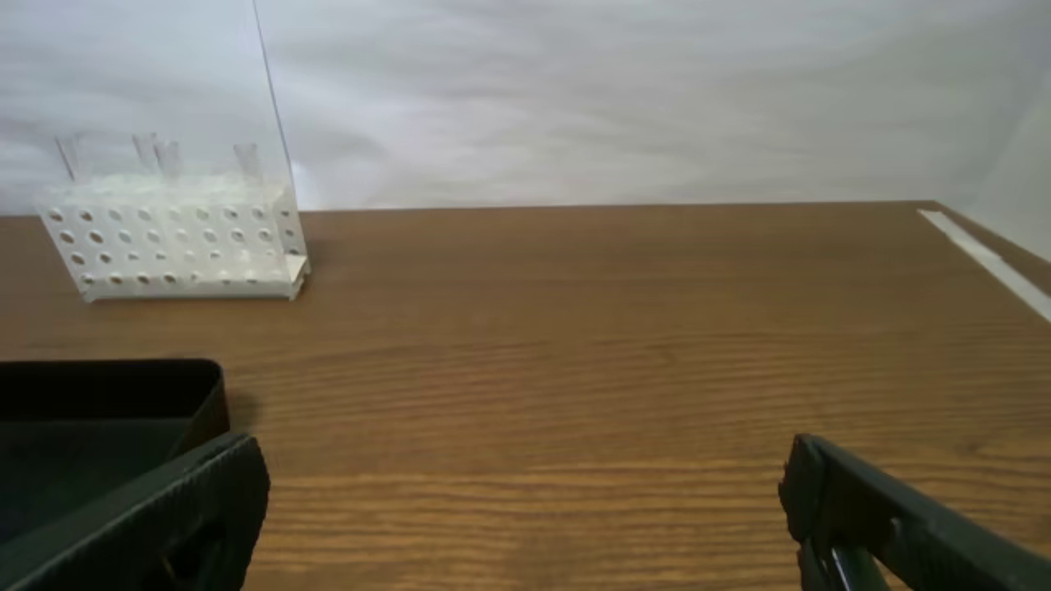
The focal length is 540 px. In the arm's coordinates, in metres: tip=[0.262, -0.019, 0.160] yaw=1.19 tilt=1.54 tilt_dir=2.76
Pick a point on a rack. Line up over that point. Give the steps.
Rack: at (174, 242)
Where the gripper would land: below the picture
Gap right in the picture ≈ -0.288 m
Gap up in the picture ≈ 0.324 m
Picture right, in the arm's axes = (cos(yaw), sin(yaw)) = (cos(1.19), sin(1.19)) = (0.372, 0.928)
Picture up, in the arm's axes = (-sin(yaw), cos(yaw)) = (-0.928, 0.372)
Move = gap right × picture right + gap up × picture up = -0.288 × (0.372, 0.928) + 0.324 × (-0.928, 0.372) = (-0.408, -0.147) m
Goal = tip + move = (0.262, -0.019) + (-0.408, -0.147) = (-0.146, -0.166) m
Distance to move = √((-0.408)² + (-0.147)²) = 0.434 m
Lined up to begin with (within 0.02 m)? 0.434 ≥ 0.02, so no
